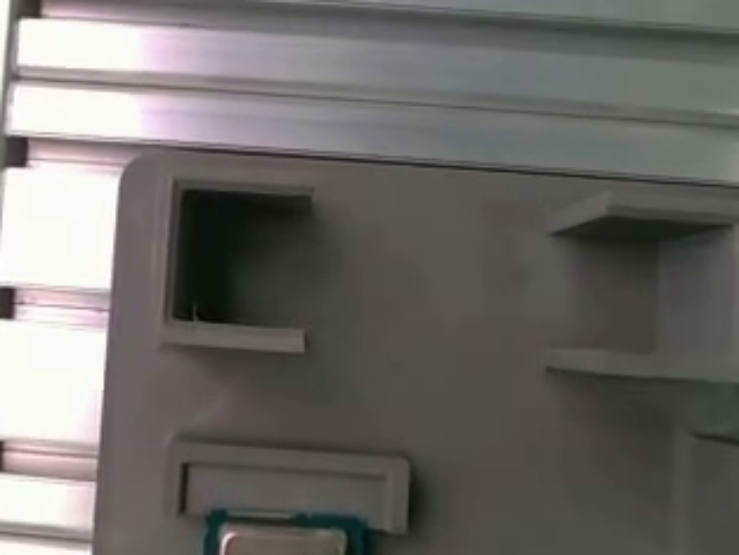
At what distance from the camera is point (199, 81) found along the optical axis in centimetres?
24.3

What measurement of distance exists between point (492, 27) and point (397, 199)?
5.4 centimetres

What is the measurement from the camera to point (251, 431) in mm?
231

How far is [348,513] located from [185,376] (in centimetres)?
5.2

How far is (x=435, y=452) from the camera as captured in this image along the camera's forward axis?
23.7 cm

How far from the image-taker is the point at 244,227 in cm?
23.3

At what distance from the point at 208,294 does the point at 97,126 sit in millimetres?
54

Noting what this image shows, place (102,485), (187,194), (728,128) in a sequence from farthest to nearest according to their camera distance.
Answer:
(728,128) → (102,485) → (187,194)

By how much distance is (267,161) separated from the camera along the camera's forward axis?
236 millimetres

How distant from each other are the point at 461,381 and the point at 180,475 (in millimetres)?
73

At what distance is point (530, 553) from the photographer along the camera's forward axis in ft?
0.782

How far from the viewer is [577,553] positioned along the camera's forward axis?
0.787 ft

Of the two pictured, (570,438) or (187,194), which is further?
(570,438)

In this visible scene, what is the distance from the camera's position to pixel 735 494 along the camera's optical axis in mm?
219

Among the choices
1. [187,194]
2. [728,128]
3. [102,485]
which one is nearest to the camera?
[187,194]

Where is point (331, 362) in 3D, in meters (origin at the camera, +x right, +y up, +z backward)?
(-0.010, -0.021, -0.235)

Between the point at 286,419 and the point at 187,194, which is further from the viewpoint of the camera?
the point at 286,419

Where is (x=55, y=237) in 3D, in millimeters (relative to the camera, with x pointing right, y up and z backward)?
(-82, 11, -235)

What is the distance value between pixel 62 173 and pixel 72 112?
0.054 feet

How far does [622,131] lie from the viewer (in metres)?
0.253

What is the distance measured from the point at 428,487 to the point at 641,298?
0.231ft

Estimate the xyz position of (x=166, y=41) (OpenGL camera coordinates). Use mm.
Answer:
(-53, 62, -241)

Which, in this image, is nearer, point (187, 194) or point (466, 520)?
point (187, 194)
